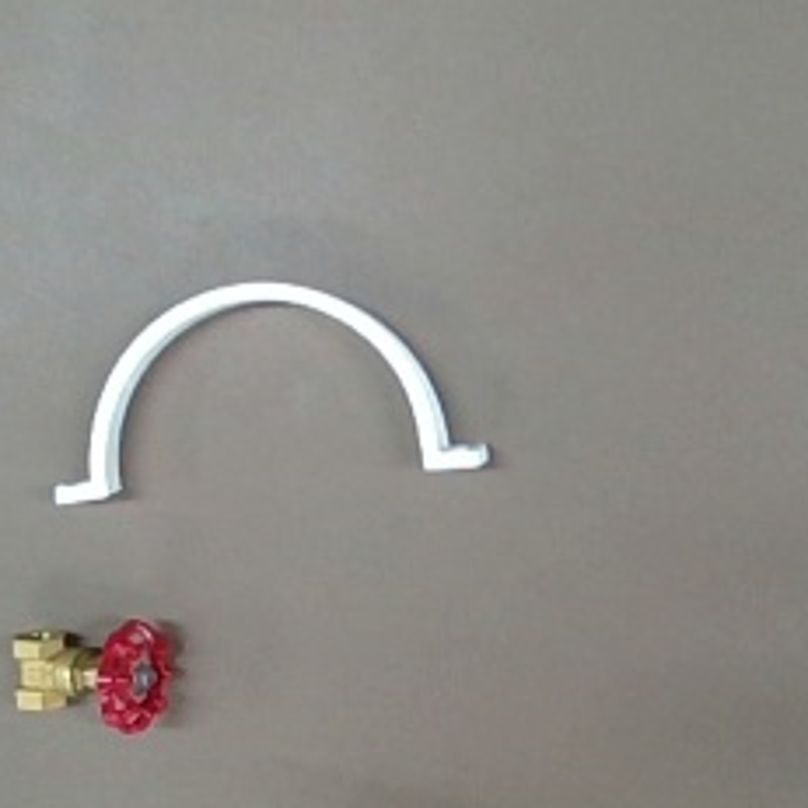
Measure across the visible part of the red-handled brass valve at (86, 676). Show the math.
Real size: about 7.1 cm
Edge pixels: (19, 676), (169, 676)
Apparent size = 169 - 19 = 150 px
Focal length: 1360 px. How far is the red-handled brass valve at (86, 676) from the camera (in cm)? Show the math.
Depth = focal length * real size / apparent size = 1360 * 7.1 / 150 = 64.4 cm
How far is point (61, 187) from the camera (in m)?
0.630
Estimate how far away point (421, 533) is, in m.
0.636
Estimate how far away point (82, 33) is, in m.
0.622
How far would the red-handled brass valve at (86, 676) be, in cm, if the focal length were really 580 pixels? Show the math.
Depth = focal length * real size / apparent size = 580 * 7.1 / 150 = 27.5 cm
